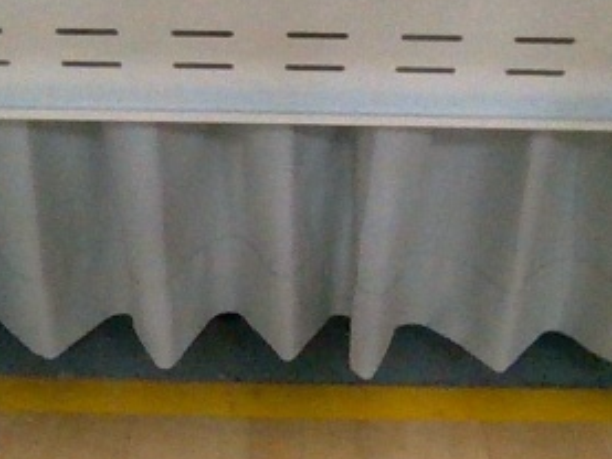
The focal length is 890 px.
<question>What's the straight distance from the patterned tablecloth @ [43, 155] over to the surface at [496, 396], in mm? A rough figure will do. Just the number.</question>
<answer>not in view</answer>
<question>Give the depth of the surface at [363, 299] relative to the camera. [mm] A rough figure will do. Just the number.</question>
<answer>863</answer>
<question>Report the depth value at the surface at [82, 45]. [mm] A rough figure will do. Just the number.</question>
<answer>688</answer>
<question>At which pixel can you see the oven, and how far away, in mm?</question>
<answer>no oven visible</answer>
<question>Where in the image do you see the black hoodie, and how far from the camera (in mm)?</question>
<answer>black hoodie not found</answer>
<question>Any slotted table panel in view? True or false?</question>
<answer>true</answer>
